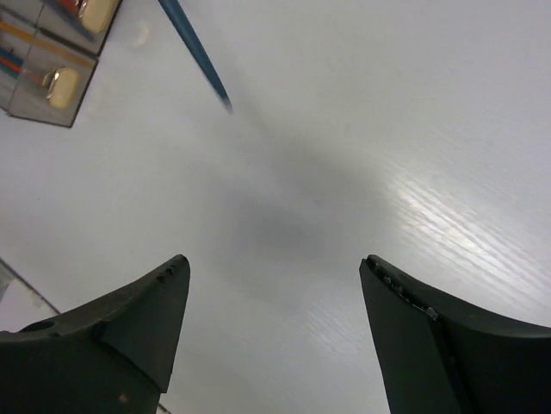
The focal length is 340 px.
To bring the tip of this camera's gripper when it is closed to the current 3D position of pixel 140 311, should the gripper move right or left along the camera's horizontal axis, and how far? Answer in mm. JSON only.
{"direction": "left", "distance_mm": 36}

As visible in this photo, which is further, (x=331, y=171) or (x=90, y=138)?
(x=90, y=138)

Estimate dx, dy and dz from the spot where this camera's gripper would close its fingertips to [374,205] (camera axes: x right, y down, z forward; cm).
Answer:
(8.5, -2.6, 13.2)

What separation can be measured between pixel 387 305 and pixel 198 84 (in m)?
0.272

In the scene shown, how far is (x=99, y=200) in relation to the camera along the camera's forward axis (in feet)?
1.147

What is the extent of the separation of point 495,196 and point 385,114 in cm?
10.6

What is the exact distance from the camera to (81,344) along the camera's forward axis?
0.068 m

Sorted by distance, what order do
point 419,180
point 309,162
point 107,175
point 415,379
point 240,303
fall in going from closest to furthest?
point 415,379 < point 419,180 < point 309,162 < point 240,303 < point 107,175

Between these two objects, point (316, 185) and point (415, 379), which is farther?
point (316, 185)

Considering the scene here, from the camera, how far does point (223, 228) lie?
0.316 metres

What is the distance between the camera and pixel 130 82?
33.3 cm

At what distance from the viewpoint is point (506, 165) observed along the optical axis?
0.832 feet

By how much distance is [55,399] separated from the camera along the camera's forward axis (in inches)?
2.46

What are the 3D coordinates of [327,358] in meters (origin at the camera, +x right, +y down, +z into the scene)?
(0.047, 0.131, 0.297)

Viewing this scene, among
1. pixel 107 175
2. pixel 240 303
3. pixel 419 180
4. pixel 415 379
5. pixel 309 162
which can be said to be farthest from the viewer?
pixel 107 175

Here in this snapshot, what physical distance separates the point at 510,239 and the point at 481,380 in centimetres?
24.0

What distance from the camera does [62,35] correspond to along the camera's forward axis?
0.986 feet

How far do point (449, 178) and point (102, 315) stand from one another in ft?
0.854

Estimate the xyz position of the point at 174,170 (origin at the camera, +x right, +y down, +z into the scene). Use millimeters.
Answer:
(-96, -38, 326)

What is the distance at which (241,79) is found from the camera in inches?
11.97

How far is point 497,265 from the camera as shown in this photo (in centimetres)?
25.8

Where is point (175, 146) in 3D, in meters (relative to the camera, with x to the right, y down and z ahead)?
(-0.095, -0.060, 0.324)

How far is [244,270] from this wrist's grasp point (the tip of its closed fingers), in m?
0.169

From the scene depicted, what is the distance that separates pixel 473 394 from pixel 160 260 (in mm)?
310

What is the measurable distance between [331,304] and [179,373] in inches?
6.62

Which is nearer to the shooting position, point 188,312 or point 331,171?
point 331,171

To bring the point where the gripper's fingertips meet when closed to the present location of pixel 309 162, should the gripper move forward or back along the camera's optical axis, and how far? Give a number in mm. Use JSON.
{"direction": "forward", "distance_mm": 144}
